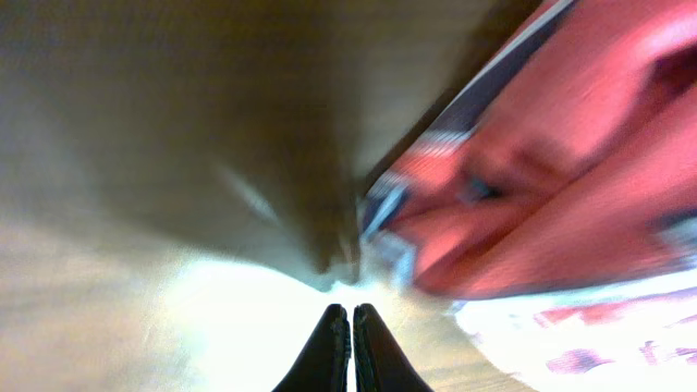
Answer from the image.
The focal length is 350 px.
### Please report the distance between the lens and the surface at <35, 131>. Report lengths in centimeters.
6.2 centimeters

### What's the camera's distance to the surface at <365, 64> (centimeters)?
6.9 centimeters

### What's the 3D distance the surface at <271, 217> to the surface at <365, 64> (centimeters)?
4.1 centimeters

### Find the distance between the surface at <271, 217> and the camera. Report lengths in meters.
0.084 meters

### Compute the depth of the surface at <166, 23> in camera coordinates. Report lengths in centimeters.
5.8 centimeters

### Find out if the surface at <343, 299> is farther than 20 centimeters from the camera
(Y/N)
N

